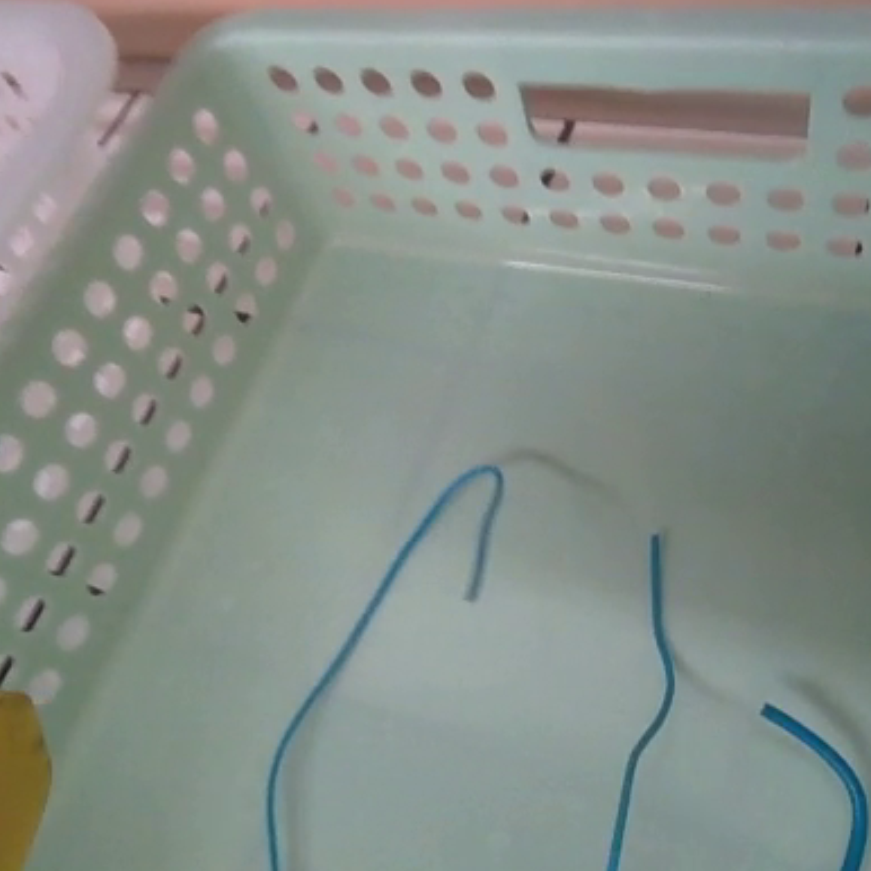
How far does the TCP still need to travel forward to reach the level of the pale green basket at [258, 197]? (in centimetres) 20.1 centimetres.
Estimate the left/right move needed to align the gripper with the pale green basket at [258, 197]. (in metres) Left by 0.063 metres.
